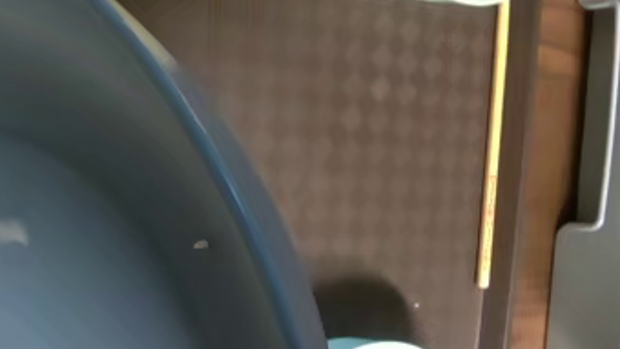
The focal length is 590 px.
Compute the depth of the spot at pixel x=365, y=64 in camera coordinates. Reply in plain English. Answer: The estimated depth of the spot at pixel x=365, y=64 from the camera is 13.1 inches.
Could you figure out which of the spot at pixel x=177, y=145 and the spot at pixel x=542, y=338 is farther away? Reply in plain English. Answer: Between the spot at pixel x=177, y=145 and the spot at pixel x=542, y=338, the more distant from the lens is the spot at pixel x=542, y=338.
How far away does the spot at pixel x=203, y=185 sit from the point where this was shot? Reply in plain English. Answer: The spot at pixel x=203, y=185 sits 4.2 inches from the camera.
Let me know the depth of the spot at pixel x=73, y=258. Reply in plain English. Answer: The distance from the camera to the spot at pixel x=73, y=258 is 5.0 inches.
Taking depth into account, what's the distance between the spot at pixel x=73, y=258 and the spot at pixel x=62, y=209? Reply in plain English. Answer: In the real scene, the spot at pixel x=73, y=258 and the spot at pixel x=62, y=209 are separated by 0.4 inches, point to point.
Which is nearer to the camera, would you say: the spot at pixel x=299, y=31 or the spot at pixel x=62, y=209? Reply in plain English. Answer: Between the spot at pixel x=62, y=209 and the spot at pixel x=299, y=31, the nearer to the camera turns out to be the spot at pixel x=62, y=209.
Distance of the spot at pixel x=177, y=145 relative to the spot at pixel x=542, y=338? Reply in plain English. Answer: The spot at pixel x=542, y=338 and the spot at pixel x=177, y=145 are 15.1 inches apart.
